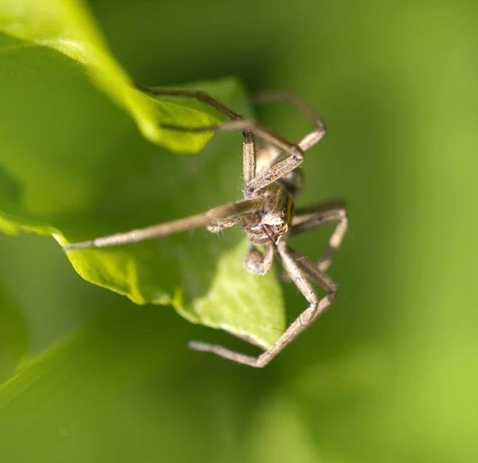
Prompt: Estimate the distance from the camera to the spider @ (260, 213). Roughly is fine.
Response: approx. 8 cm

